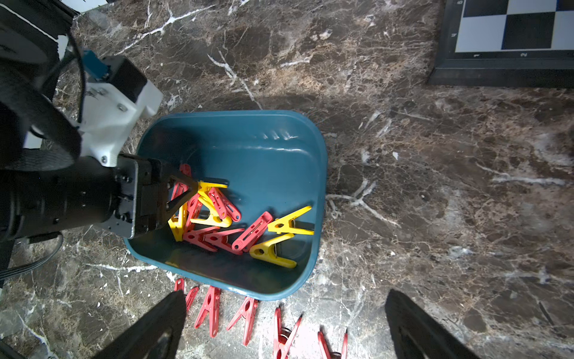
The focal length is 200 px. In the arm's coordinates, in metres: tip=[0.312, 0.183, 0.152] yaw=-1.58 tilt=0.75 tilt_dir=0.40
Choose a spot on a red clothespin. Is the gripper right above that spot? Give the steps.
Red clothespin: at (246, 312)
Going straight down, the gripper lands at: (328, 260)
Gap right in the image ≈ -0.094 m
Gap up in the image ≈ -0.058 m
Image right, in the arm's axes = (cos(yaw), sin(yaw)) = (cos(-1.58), sin(-1.58)) = (-0.009, -1.000)
Image up, in the arm's axes = (-sin(yaw), cos(yaw)) = (1.000, -0.009)
Move = gap right · image right + gap up · image up = -0.094 · (-0.009, -1.000) + (-0.058) · (1.000, -0.009) = (-0.057, 0.095) m
Goal = tip + move = (0.312, 0.183) + (-0.057, 0.095) = (0.255, 0.278) m
Length of the move = √((-0.057)² + 0.095²) = 0.111 m
Lined up (within 0.02 m)? 0.111 ≥ 0.02, so no
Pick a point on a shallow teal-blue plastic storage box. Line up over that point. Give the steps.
Shallow teal-blue plastic storage box: at (262, 151)
Going straight down, the gripper lands at: (328, 260)
Gap right in the image ≈ -0.082 m
Gap up in the image ≈ 0.125 m
Image right, in the arm's axes = (cos(yaw), sin(yaw)) = (cos(-1.58), sin(-1.58)) = (-0.009, -1.000)
Image up, in the arm's axes = (-sin(yaw), cos(yaw)) = (1.000, -0.009)
Move = gap right · image right + gap up · image up = -0.082 · (-0.009, -1.000) + 0.125 · (1.000, -0.009) = (0.126, 0.081) m
Goal = tip + move = (0.312, 0.183) + (0.126, 0.081) = (0.438, 0.264) m
Length of the move = √(0.126² + 0.081²) = 0.150 m
Lined up before the move (within 0.02 m)? 0.150 ≥ 0.02, so no
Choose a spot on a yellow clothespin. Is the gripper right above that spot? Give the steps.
Yellow clothespin: at (262, 251)
Going straight down, the gripper lands at: (328, 260)
Gap right in the image ≈ -0.076 m
Gap up in the image ≈ 0.007 m
Image right, in the arm's axes = (cos(yaw), sin(yaw)) = (cos(-1.58), sin(-1.58)) = (-0.009, -1.000)
Image up, in the arm's axes = (-sin(yaw), cos(yaw)) = (1.000, -0.009)
Move = gap right · image right + gap up · image up = -0.076 · (-0.009, -1.000) + 0.007 · (1.000, -0.009) = (0.008, 0.076) m
Goal = tip + move = (0.312, 0.183) + (0.008, 0.076) = (0.320, 0.259) m
Length of the move = √(0.008² + 0.076²) = 0.076 m
Lined up (within 0.02 m)? 0.076 ≥ 0.02, so no
